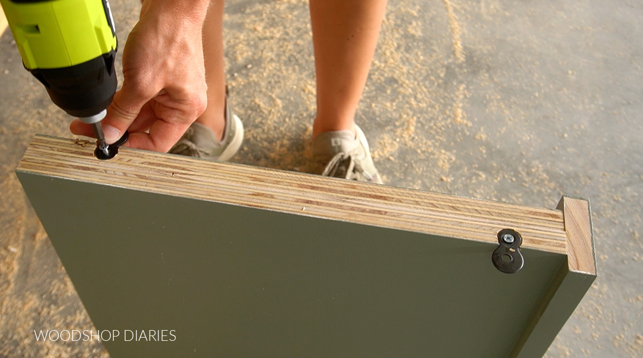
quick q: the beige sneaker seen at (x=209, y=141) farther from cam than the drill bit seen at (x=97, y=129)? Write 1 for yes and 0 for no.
1

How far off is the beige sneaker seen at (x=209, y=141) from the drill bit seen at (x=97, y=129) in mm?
about 510 millimetres

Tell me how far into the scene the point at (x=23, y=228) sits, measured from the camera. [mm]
about 1141 millimetres

